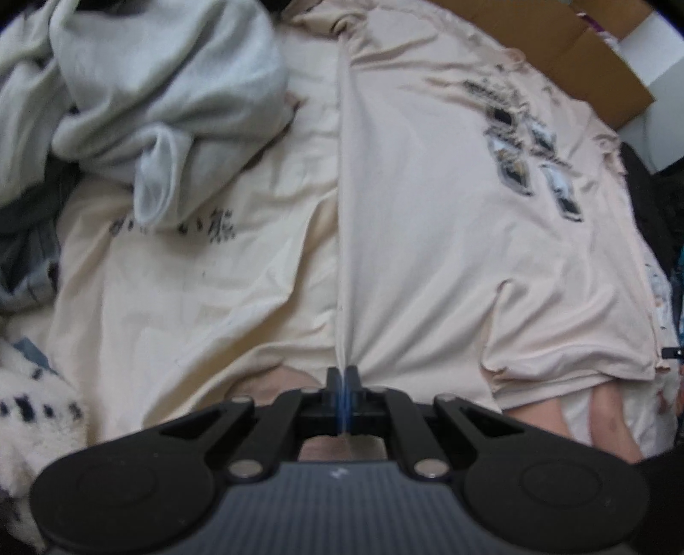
In the depth comparison of the spot at pixel column 235, row 257 and the spot at pixel column 527, row 297, the closer one is the spot at pixel column 235, row 257.
From the viewpoint of this photo, the spot at pixel column 210, row 163 is 19.1 cm away.
Looking through the camera, the spot at pixel column 459, row 281 is about 22.4 cm away.
Between the spot at pixel column 521, row 218 and the spot at pixel column 447, row 74, the lens is nearest to the spot at pixel column 521, row 218.
The spot at pixel column 355, row 474 lies at roughly 5.4 cm from the camera.
Between the spot at pixel column 527, row 297 and the spot at pixel column 459, row 281, the distance is 7.5 cm.
